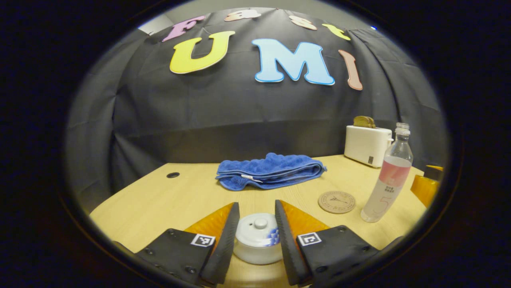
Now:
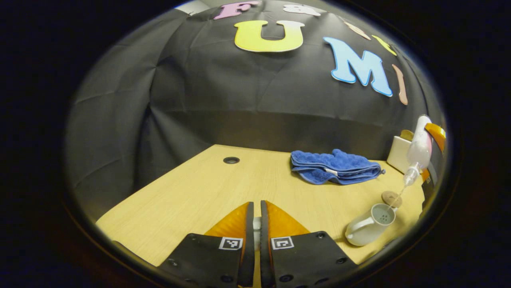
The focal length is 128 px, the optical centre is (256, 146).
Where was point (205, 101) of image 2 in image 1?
[151, 125]
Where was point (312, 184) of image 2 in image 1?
[232, 190]
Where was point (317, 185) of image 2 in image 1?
[236, 192]
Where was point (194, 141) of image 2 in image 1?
[150, 162]
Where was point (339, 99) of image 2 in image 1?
[266, 102]
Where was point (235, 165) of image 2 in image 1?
[174, 178]
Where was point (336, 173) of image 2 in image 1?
[252, 177]
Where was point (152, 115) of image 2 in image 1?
[116, 141]
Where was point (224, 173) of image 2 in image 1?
[162, 186]
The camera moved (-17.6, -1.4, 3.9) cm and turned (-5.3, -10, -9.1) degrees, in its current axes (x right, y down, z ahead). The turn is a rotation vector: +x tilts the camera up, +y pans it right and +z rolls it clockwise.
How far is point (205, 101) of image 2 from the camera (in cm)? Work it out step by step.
Same point in image 1: (151, 125)
Lens distortion: too large to triangulate
Depth by eye ~ 47.8 cm
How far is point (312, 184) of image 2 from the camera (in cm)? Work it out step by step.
Same point in image 1: (232, 190)
Lens distortion: too large to triangulate
Depth by eye ~ 30.7 cm
